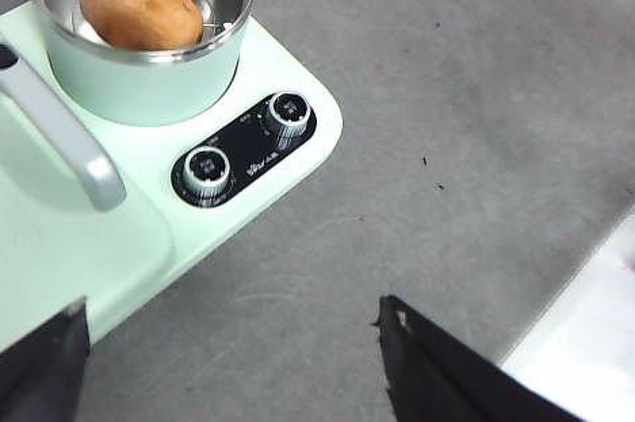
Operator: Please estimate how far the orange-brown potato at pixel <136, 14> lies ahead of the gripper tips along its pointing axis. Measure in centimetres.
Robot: About 32.7 centimetres.
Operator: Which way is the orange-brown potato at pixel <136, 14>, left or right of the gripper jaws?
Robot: My answer: left.
